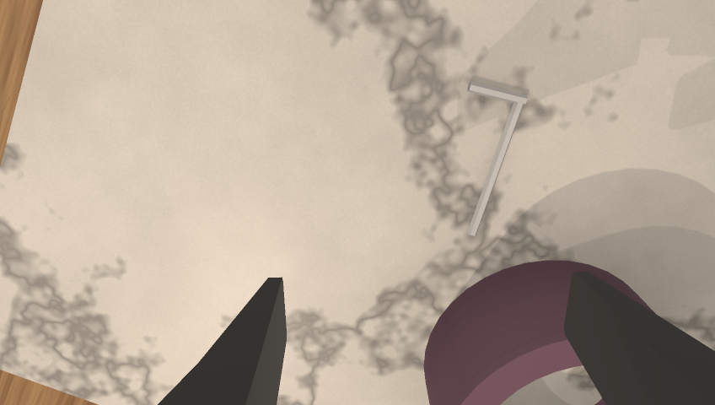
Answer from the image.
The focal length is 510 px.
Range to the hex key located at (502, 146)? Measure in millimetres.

181 mm.

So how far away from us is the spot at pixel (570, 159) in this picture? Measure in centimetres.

18.7 cm.

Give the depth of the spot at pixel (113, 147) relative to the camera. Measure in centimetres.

18.4 cm.

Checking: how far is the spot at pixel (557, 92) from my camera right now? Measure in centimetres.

17.7 cm.

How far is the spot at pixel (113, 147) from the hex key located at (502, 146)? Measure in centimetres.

13.9 cm.

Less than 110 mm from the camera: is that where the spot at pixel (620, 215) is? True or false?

False.

